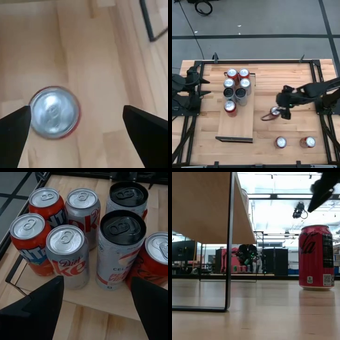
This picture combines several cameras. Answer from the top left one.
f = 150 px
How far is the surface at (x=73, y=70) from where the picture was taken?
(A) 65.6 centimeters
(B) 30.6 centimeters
B
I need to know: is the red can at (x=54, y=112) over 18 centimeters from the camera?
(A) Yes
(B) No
A
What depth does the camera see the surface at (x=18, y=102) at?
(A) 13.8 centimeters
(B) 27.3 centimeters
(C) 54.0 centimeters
B
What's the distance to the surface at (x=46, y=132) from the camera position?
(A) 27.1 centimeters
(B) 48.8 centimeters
A
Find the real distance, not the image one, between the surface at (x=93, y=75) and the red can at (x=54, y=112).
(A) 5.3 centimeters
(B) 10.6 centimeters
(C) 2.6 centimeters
B
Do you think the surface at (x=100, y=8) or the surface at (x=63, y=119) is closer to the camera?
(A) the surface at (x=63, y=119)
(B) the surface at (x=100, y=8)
A
